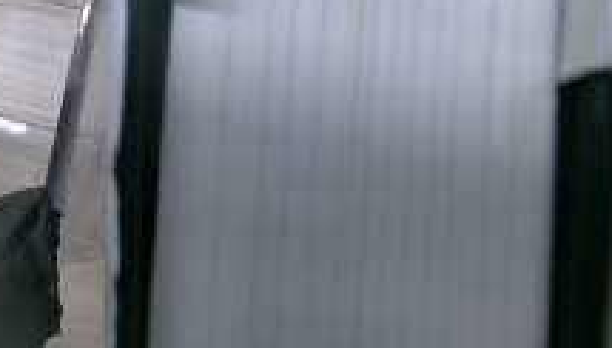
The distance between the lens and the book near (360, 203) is 2.5 in.
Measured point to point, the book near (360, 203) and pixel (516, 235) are 0.6 in apart.
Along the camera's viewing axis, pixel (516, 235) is 2.5 in out.
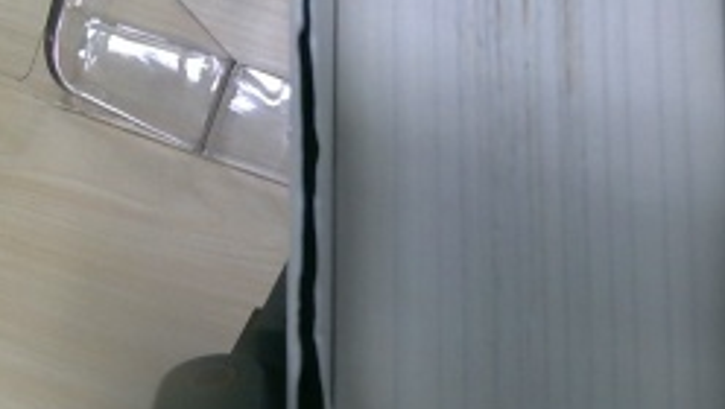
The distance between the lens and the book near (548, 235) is 2.4 in.
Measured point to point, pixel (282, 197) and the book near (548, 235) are 9.6 in apart.
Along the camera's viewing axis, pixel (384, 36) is 2.6 in out.
